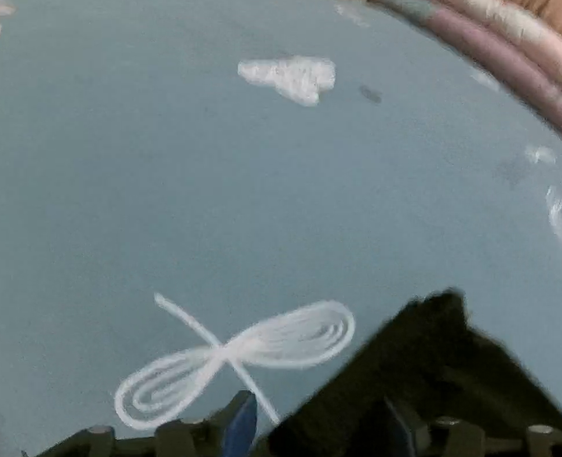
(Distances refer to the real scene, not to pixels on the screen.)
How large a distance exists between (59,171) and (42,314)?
3.38 inches

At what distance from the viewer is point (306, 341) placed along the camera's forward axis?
0.607ft

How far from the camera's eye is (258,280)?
20.0 centimetres

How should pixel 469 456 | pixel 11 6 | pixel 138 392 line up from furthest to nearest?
pixel 11 6 > pixel 138 392 > pixel 469 456

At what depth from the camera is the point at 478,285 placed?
26.6 centimetres

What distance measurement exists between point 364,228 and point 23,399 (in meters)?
0.205

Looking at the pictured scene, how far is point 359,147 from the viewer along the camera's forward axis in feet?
1.085

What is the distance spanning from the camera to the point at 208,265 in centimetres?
19.5

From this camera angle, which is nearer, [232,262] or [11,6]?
[232,262]

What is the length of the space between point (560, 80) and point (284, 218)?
0.930m

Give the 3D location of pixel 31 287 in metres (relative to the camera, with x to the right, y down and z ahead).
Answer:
(-0.102, 0.020, 0.153)

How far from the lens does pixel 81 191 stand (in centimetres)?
19.9

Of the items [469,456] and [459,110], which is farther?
[459,110]

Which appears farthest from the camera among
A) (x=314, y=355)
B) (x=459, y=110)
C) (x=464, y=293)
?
(x=459, y=110)

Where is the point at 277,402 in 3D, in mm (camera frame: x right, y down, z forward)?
(-2, 68, 158)

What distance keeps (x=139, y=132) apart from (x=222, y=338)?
0.143 m

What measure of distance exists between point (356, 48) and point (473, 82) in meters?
0.314

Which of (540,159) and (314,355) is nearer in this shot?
(314,355)

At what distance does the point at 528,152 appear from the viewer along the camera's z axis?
55.4 cm

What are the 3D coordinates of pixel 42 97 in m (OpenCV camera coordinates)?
(-0.154, -0.090, 0.240)

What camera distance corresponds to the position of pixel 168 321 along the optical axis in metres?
0.167

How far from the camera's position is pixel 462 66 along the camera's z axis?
77.4 centimetres

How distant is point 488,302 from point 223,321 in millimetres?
180
